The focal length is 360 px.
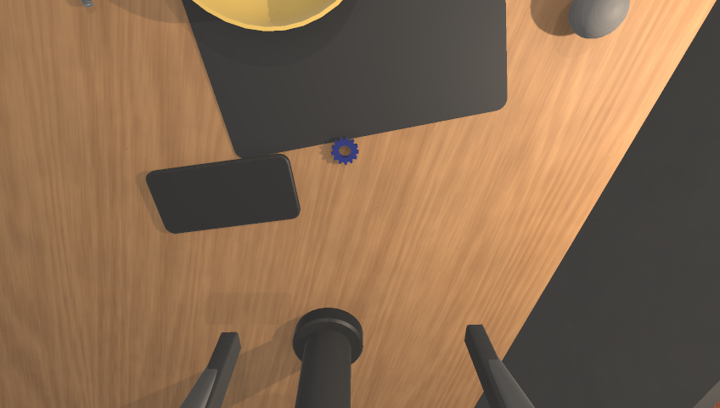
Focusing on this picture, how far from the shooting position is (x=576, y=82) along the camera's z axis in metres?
0.343

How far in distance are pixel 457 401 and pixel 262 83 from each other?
50.8 cm

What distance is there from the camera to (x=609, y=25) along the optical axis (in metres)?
0.287

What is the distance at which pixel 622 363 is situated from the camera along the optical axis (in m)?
0.452

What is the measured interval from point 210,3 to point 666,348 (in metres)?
0.576

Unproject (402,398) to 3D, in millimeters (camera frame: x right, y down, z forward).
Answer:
(62, 286, 525)

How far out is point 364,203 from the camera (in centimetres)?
39.3

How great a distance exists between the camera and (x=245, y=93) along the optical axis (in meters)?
0.341

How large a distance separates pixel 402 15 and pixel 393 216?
0.199 metres

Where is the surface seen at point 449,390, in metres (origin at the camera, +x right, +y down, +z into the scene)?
(0.131, 0.272, 0.520)

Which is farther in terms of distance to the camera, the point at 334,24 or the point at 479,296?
the point at 479,296

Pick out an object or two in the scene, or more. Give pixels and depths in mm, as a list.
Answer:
- phone [225, 193]: 377 mm
- ball [597, 16]: 285 mm
- gear [345, 157]: 362 mm

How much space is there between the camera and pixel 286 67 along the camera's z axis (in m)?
0.332

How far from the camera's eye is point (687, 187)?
0.425m

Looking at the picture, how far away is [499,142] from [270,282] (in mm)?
307

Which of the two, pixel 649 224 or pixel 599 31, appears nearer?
pixel 599 31

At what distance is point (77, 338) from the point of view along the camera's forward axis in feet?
1.537
